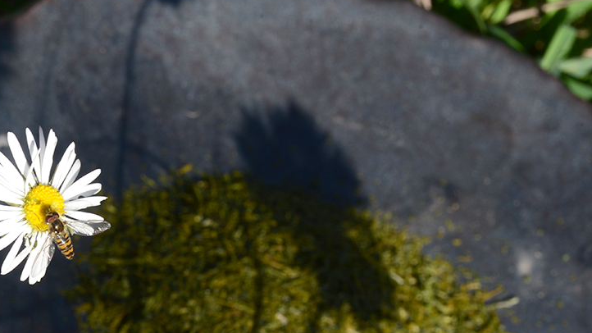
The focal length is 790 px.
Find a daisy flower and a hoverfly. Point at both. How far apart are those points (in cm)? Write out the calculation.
Daisy flower: pixel (34, 206), depth: about 12.3 cm
Hoverfly: pixel (75, 227), depth: about 12.3 cm
Gap in the image plane: about 0.7 cm
Depth gap = 12.3 - 12.3 = 0.0 cm
Distance = sqrt(gap in the image plane^2 + depth gap^2) = sqrt(0.7^2 + 0.0^2) = 0.7 cm
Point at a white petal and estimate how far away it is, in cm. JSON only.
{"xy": [47, 155], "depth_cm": 12.3}
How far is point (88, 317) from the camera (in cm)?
18.4
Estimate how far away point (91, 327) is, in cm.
18.3
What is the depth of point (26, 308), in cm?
18.1
